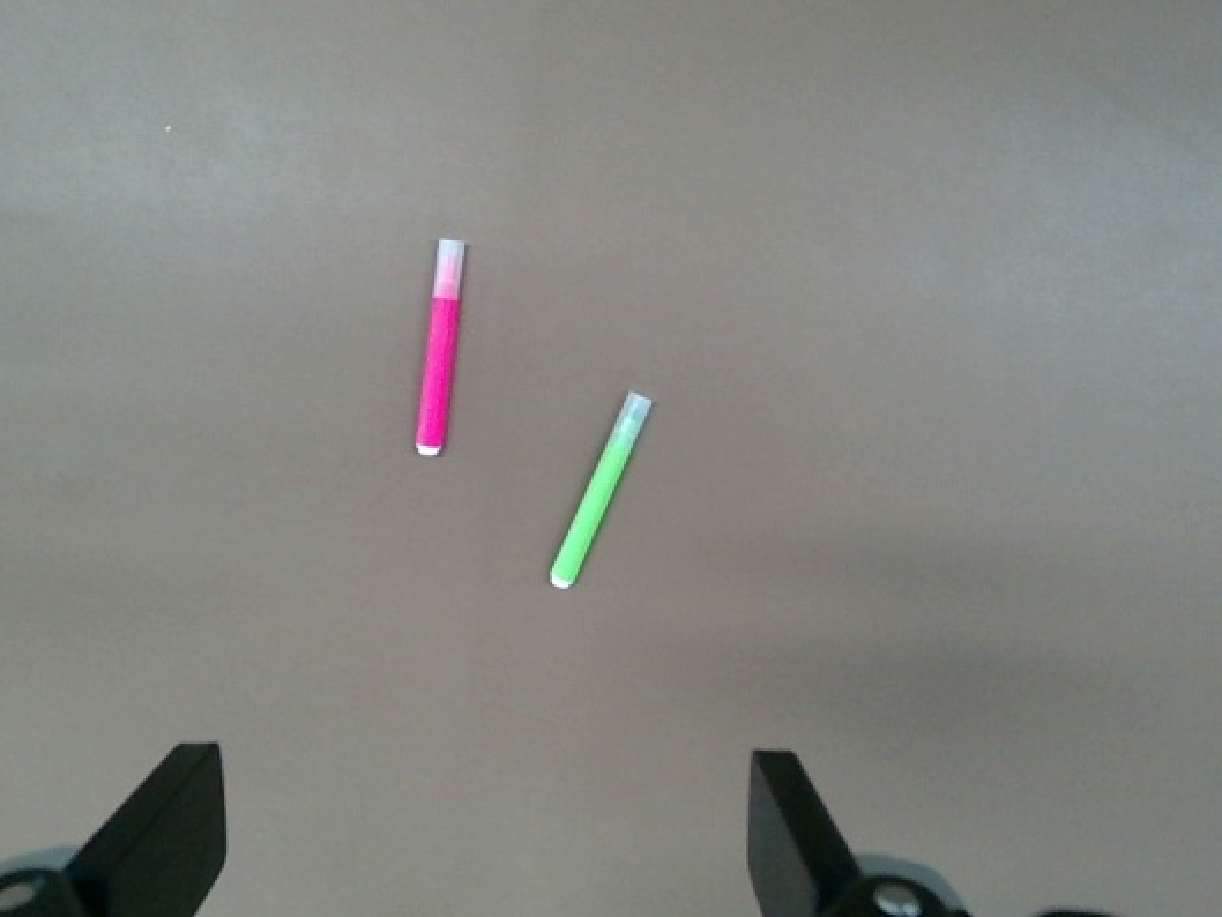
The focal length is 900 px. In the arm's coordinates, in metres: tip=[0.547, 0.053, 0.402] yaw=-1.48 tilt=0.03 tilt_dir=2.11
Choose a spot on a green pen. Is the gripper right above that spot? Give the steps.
Green pen: at (634, 409)
Where the gripper would land: (550, 459)
Offset right in the picture ≈ 0.052 m
Offset up in the picture ≈ 0.030 m
Picture right, in the arm's axes = (cos(yaw), sin(yaw)) = (cos(-1.48), sin(-1.48)) = (0.091, -0.996)
Picture up, in the arm's axes = (-sin(yaw), cos(yaw)) = (0.996, 0.091)
Move = offset right · picture right + offset up · picture up = 0.052 · (0.091, -0.996) + 0.030 · (0.996, 0.091) = (0.035, -0.049) m
New position = tip + move = (0.547, 0.053) + (0.035, -0.049) = (0.582, 0.004) m
Length of the move = √(0.035² + (-0.049)²) = 0.060 m
Lined up (within 0.02 m)? 0.060 ≥ 0.02, so no
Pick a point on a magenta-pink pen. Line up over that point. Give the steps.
Magenta-pink pen: at (449, 248)
Where the gripper would land: (550, 459)
Offset right in the picture ≈ -0.058 m
Offset up in the picture ≈ 0.130 m
Picture right, in the arm's axes = (cos(yaw), sin(yaw)) = (cos(-1.48), sin(-1.48)) = (0.091, -0.996)
Picture up, in the arm's axes = (-sin(yaw), cos(yaw)) = (0.996, 0.091)
Move = offset right · picture right + offset up · picture up = -0.058 · (0.091, -0.996) + 0.130 · (0.996, 0.091) = (0.124, 0.070) m
New position = tip + move = (0.547, 0.053) + (0.124, 0.070) = (0.671, 0.123) m
Length of the move = √(0.124² + 0.070²) = 0.142 m
Lined up to begin with (within 0.02 m)? 0.142 ≥ 0.02, so no
